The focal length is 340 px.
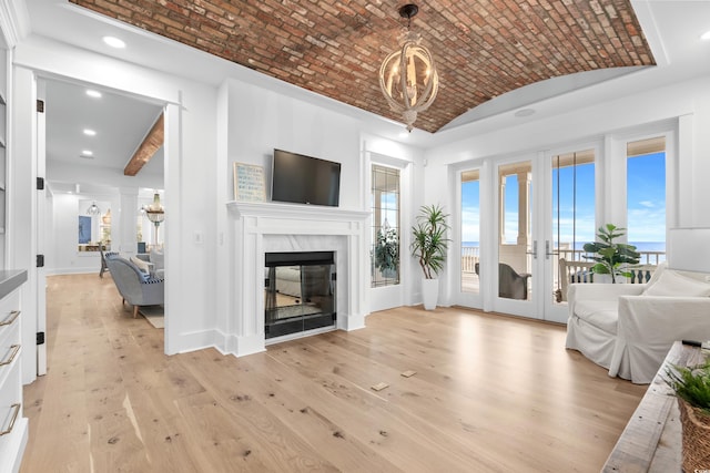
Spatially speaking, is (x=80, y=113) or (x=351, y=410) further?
(x=80, y=113)

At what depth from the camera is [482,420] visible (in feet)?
6.88

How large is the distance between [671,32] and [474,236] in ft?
10.6

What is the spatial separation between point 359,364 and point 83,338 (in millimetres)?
3108

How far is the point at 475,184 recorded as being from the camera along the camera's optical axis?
217 inches

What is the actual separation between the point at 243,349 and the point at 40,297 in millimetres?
1669

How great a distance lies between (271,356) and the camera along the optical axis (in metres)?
3.27

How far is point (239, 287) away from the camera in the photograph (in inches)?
132

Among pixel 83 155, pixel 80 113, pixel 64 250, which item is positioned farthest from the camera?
pixel 64 250

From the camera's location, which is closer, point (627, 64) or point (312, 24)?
point (312, 24)

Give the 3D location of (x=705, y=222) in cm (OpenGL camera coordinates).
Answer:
(337, 14, -332)

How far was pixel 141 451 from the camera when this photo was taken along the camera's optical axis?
1.81 metres

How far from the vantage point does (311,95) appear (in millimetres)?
3885

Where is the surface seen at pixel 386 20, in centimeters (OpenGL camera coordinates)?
(26, 175, -278)

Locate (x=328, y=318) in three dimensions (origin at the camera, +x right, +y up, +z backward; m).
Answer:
(-0.32, -1.00, -4.20)

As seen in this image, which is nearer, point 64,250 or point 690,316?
point 690,316

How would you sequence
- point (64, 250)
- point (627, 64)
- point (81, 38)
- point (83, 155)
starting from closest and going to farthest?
point (81, 38) < point (627, 64) < point (83, 155) < point (64, 250)

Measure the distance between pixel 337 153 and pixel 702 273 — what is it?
11.9 ft

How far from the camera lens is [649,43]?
2.89 meters

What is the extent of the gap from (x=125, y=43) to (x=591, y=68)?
4.44 meters

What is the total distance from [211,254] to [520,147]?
421 cm

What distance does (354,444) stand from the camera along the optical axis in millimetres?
1863

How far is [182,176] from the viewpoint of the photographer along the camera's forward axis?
11.1ft
